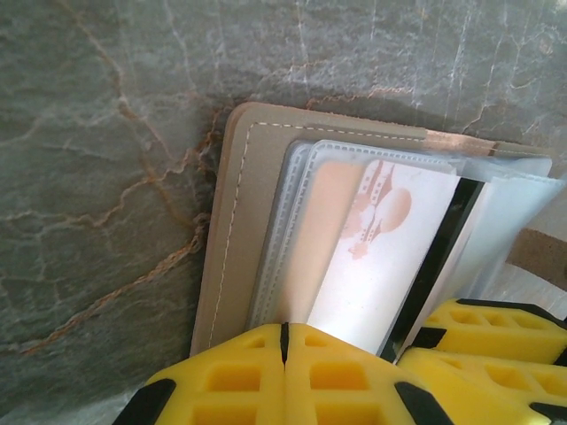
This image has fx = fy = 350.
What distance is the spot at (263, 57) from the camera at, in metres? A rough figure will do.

Maybe 0.07 m.

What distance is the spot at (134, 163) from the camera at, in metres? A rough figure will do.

Maybe 0.06 m.

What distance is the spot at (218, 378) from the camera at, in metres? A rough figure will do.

Maybe 0.07 m.

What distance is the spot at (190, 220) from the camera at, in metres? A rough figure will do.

Maybe 0.08 m.

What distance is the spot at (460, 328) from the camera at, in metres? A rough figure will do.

Maybe 0.13 m.

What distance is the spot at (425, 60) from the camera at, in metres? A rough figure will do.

Maybe 0.10 m.

